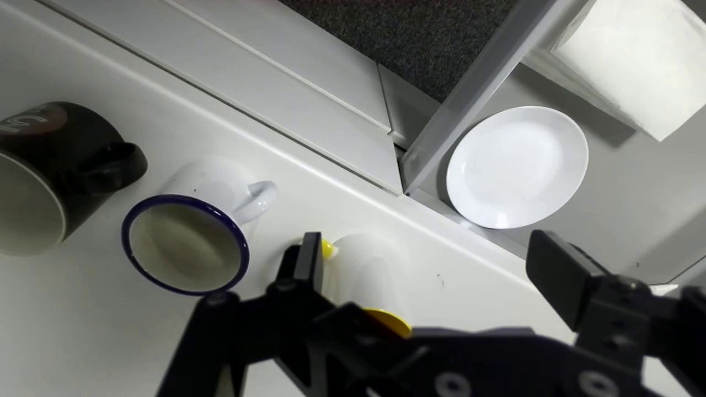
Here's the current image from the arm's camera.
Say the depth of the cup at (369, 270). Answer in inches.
12.8 in from the camera.
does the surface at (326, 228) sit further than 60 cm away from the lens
No.
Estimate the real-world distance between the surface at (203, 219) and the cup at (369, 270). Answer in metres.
Looks like 0.165 m.
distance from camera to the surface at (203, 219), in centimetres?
The surface at (203, 219) sits about 35.9 cm away.
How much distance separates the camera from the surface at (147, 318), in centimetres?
43.3 cm.
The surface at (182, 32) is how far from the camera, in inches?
16.7 in or so.
